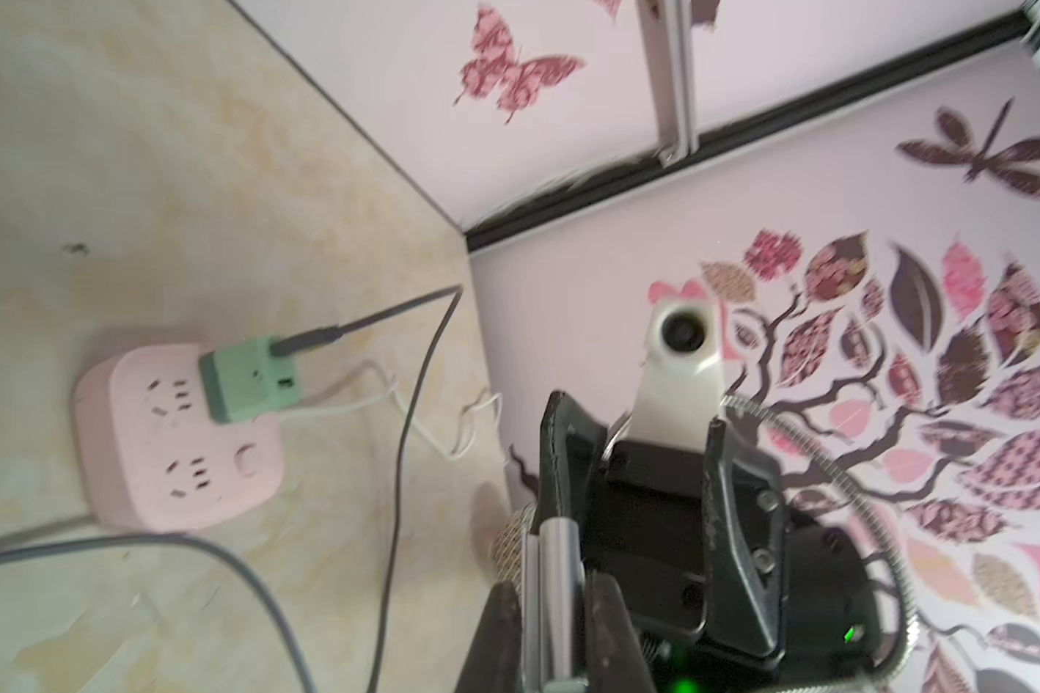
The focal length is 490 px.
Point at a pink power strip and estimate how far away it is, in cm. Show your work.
Position in the image: (179, 472)
Opposite edges: (166, 345), (192, 530)
Size in pixels = √((192 - 166)² + (530 - 345)²) = 187 px
True size ≈ 9.4 cm
Distance = focal length · true size / size in pixels = 490 · 9.4 / 187 = 24.6 cm
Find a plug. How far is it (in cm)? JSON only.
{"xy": [252, 380], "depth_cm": 27.9}
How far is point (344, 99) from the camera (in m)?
0.641
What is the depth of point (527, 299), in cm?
90.5
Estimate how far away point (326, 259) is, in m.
0.479
